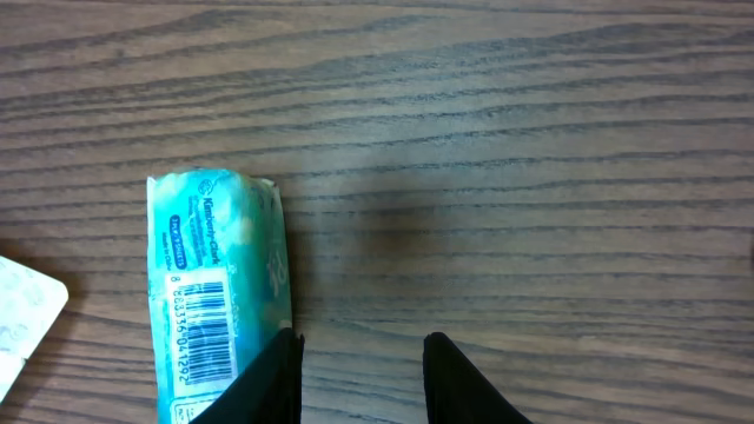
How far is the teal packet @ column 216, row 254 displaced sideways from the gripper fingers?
4.1 cm left or so.
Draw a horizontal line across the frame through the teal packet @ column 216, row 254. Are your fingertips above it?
No.
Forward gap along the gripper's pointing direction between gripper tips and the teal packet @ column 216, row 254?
1.4 cm.
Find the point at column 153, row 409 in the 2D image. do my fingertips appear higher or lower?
In the 2D image, the fingertips appear higher than the point at column 153, row 409.
